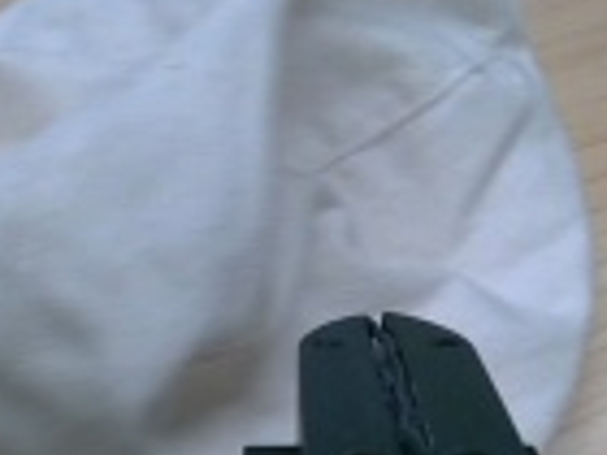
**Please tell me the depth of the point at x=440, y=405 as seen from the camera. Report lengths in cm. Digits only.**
9

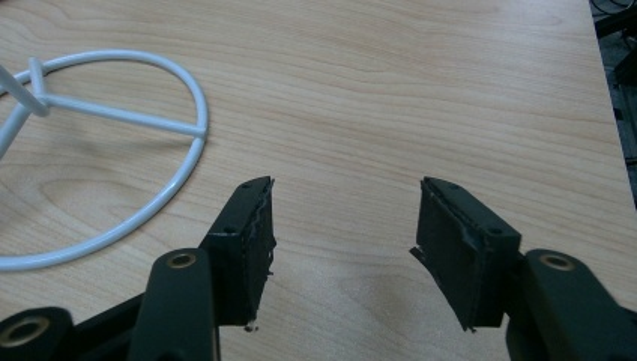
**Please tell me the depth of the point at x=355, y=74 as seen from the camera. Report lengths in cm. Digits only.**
20

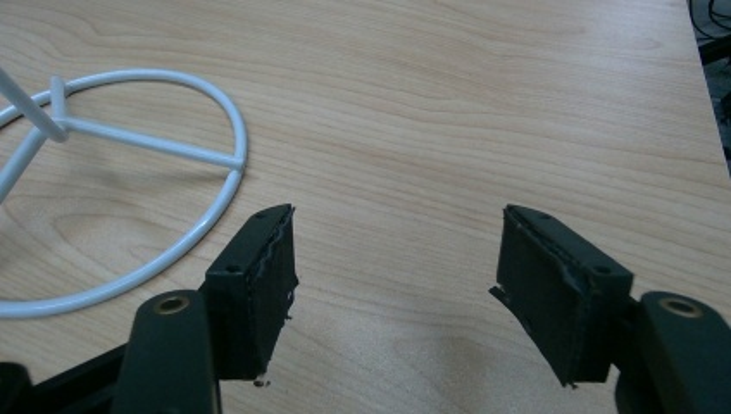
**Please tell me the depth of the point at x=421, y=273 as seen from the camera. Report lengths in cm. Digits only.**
14

